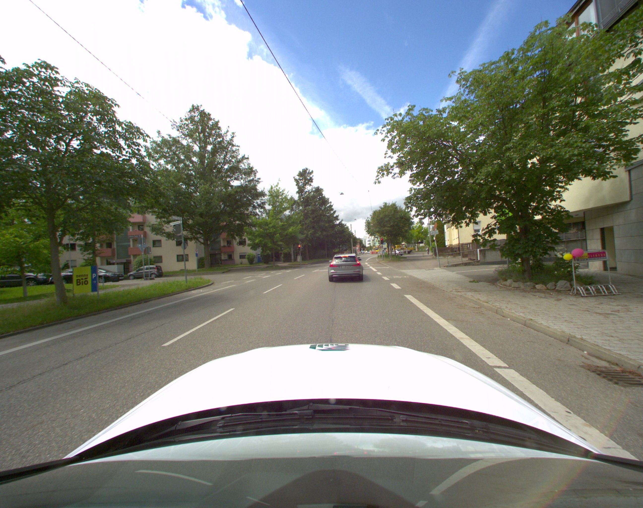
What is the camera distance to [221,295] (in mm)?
10685

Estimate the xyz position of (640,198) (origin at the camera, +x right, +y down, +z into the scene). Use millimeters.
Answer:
(11417, -1953, 8733)

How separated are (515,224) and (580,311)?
4.49m

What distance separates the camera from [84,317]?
7.71 metres

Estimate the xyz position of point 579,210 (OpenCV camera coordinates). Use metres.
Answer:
(12.25, -2.02, 11.61)

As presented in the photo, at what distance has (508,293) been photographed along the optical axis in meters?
8.09

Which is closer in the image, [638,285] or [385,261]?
[638,285]

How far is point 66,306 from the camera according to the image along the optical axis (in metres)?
8.20

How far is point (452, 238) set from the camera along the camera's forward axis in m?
38.2

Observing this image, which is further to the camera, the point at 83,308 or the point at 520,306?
the point at 83,308

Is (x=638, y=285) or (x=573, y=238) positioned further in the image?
(x=573, y=238)

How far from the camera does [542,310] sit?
19.3ft

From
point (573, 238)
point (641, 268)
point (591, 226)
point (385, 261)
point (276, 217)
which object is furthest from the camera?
point (276, 217)

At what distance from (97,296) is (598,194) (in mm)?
21830

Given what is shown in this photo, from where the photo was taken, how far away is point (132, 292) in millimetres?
11302

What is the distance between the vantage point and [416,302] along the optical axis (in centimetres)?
731

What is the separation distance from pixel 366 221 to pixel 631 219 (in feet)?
134

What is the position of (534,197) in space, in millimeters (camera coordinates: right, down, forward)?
(7826, -2027, 9011)

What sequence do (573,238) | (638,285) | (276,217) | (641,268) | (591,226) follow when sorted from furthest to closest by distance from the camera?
(276,217) → (573,238) → (591,226) → (641,268) → (638,285)

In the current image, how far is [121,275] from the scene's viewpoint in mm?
20773

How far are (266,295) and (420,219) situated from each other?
302 inches

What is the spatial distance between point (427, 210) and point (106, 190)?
45.0 ft

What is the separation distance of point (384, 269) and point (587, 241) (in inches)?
453
